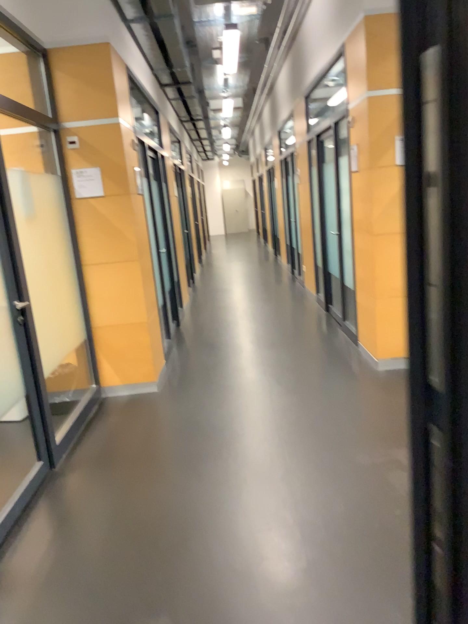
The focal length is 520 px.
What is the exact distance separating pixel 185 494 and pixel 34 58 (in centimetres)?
298

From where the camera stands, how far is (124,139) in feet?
12.7

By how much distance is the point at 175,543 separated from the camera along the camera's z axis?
2.29 metres

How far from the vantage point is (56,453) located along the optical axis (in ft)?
10.2

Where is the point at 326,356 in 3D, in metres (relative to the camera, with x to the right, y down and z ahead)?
(0.86, 0.46, 4.72)

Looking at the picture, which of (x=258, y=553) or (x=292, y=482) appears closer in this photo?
(x=258, y=553)

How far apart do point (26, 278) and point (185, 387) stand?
151 cm

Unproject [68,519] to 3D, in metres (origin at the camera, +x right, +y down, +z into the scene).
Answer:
(-0.81, 1.05, 2.54)

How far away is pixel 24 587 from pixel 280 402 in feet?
6.92

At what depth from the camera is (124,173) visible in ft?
12.7

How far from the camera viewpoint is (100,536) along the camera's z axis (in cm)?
238

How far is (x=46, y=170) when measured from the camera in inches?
151

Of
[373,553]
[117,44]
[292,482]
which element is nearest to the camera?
[373,553]

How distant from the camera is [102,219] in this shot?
12.8ft

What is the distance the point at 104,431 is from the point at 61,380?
0.84m

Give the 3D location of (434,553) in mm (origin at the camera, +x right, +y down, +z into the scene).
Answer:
(225, 278, 578)

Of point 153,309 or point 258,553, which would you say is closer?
point 258,553

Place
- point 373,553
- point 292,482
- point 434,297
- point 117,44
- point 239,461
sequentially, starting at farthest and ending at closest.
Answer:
point 117,44, point 239,461, point 292,482, point 373,553, point 434,297

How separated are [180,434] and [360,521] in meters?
1.43

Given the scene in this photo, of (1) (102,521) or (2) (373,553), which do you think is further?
(1) (102,521)

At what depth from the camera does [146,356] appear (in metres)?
4.11

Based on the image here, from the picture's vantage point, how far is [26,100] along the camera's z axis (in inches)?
146

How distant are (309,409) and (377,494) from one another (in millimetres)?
1120
